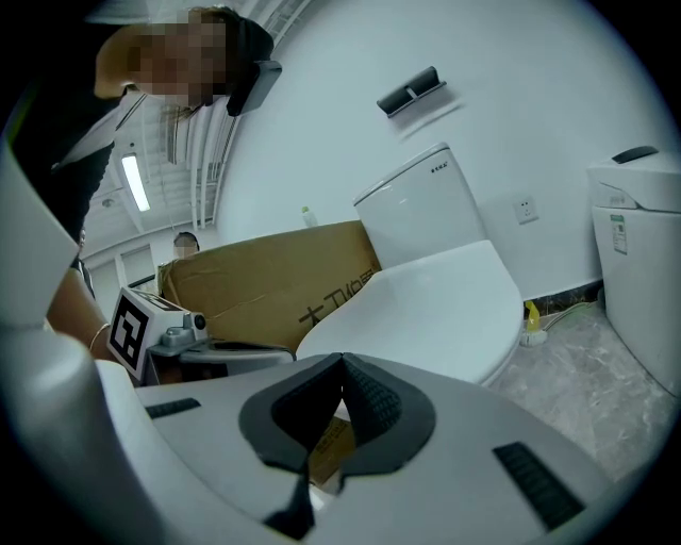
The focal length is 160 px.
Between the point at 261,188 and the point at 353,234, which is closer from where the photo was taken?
the point at 353,234

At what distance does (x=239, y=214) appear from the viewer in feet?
6.248

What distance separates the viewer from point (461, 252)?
32.7 cm

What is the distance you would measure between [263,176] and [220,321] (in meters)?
1.546

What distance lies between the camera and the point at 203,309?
0.742ft

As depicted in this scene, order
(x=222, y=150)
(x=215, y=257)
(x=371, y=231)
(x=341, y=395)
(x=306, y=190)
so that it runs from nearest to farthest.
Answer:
(x=341, y=395) → (x=215, y=257) → (x=371, y=231) → (x=306, y=190) → (x=222, y=150)

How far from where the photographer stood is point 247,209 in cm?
170.5

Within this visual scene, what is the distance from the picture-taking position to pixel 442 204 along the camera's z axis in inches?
14.69

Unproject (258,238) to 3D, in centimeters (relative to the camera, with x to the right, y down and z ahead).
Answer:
(-18.5, -7.6, 32.4)

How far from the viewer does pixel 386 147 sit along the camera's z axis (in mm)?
608

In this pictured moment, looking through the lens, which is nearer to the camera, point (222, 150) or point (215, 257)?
point (215, 257)

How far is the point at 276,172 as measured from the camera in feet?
3.791

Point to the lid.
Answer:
[437, 303]

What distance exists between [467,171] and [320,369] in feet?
2.474

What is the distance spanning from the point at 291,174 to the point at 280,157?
0.720 feet

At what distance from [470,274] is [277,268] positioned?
385mm

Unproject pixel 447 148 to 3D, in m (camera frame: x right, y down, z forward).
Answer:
(0.278, -0.331, 0.315)

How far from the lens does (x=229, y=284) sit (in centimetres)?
26.8
